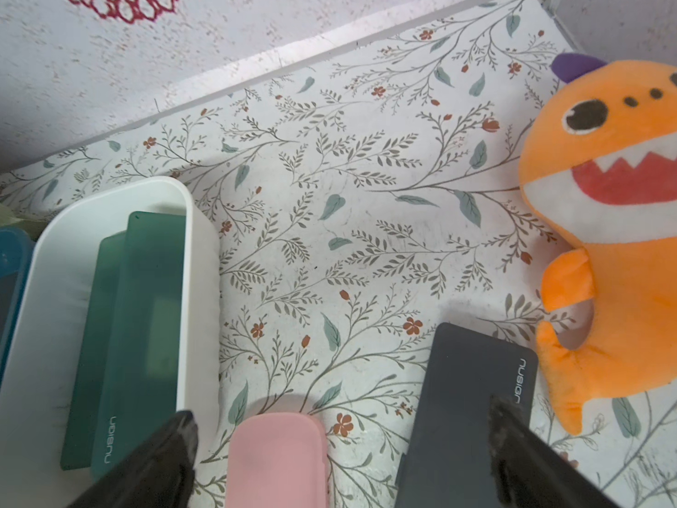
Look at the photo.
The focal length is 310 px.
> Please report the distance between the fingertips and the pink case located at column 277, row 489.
Around 18.6 cm to the pink case located at column 277, row 489.
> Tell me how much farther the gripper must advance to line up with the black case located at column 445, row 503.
4.9 cm.
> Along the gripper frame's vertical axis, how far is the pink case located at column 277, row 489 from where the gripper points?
In the gripper frame, the vertical correction needed to align with the pink case located at column 277, row 489 is 16.4 cm down.
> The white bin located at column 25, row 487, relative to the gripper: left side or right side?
Left, I think.
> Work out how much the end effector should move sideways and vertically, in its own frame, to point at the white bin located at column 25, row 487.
Aligning the claw with the white bin located at column 25, row 487 in gripper coordinates takes 23.5 cm to the left and 15.7 cm down.
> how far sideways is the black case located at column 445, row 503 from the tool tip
Should be 6.5 cm to the right.
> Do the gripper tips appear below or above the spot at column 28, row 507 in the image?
In the image, the gripper tips are above the spot at column 28, row 507.
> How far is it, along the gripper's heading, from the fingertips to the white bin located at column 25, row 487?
Still 6.7 cm.
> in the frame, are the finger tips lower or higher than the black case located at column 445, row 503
The finger tips are higher in the frame.
